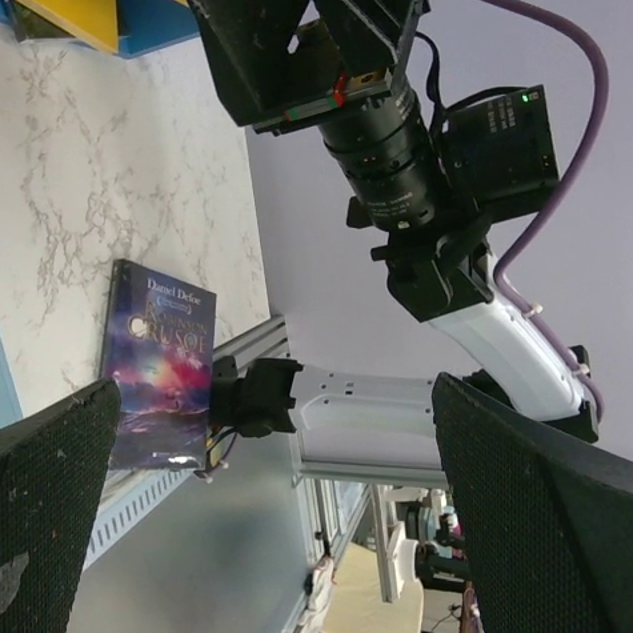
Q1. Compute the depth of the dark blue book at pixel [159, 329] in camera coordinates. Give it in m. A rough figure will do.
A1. 0.58 meters

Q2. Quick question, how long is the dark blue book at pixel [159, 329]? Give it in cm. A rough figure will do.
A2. 21 centimeters

